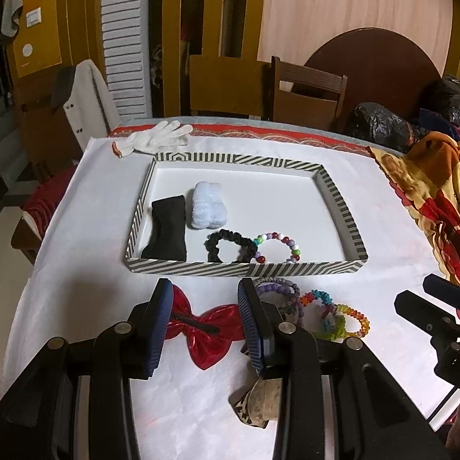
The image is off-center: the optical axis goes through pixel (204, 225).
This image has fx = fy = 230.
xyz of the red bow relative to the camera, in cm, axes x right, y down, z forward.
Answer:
-0.1, 10.6, 23.6
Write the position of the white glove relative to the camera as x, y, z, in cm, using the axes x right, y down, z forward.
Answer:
-11.3, -20.0, 48.8
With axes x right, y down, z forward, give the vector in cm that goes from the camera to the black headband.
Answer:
-5.0, 0.9, 28.1
